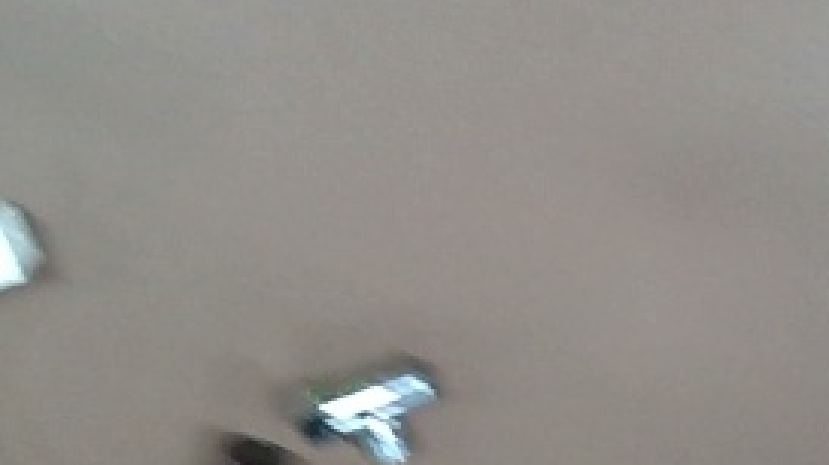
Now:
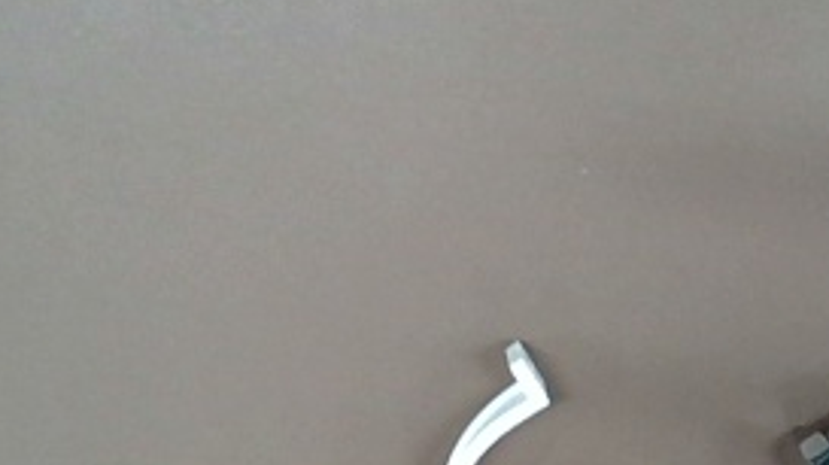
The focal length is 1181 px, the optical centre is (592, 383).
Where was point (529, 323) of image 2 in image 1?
[31, 186]
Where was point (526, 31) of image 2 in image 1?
out of view
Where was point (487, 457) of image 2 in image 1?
out of view
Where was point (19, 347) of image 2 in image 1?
out of view
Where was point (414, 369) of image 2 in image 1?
out of view
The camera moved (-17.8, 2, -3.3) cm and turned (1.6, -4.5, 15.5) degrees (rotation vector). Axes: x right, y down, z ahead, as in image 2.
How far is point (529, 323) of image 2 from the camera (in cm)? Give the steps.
Same point in image 1: (31, 186)
Lens distortion: small
Corrected for the turn = (31, 186) rotated by (-1.6, 4.5, -15.5) degrees = (115, 364)
Parallax in x = 115 - 529 = -414 px
Pixels from centre = 115 - 592 = -477 px
Depth = (focal length * move right - pixels from centre * move ahead) / parallax = (1181 * (-17.8) - (-477) * (-3.3)) / (-414) = (-21021.8 - 1574.1) / (-414) = -22595.9 / (-414) = 54.6 cm
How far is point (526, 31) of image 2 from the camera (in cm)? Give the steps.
Same point in image 1: out of view, so can't triangulate
Depth by eye ≈ 49.7 cm
